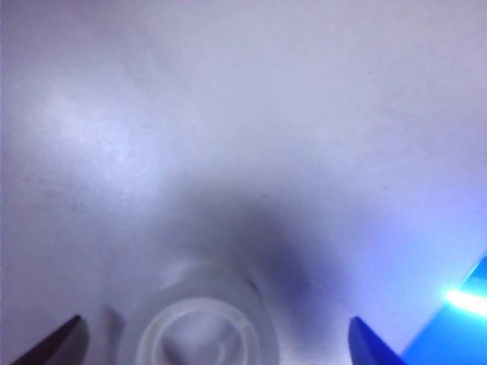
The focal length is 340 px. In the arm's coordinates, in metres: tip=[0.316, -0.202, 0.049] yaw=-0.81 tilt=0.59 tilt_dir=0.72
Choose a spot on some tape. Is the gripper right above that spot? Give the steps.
Tape: at (199, 332)
Spot straight below the gripper: (220, 299)
Gap right in the image ≈ -0.006 m
Gap up in the image ≈ -0.011 m
Image right, in the arm's axes = (cos(yaw), sin(yaw)) = (cos(-0.81), sin(-0.81)) = (0.689, -0.724)
Image up, in the arm's axes = (-sin(yaw), cos(yaw)) = (0.724, 0.689)
Move = gap right × image right + gap up × image up = -0.006 × (0.689, -0.724) + (-0.011) × (0.724, 0.689) = (-0.012, -0.003) m
New position = tip + move = (0.316, -0.202) + (-0.012, -0.003) = (0.304, -0.205) m
Length of the move = √((-0.012)² + (-0.003)²) = 0.012 m
Lined up (within 0.02 m)? 0.012 < 0.02, so yes
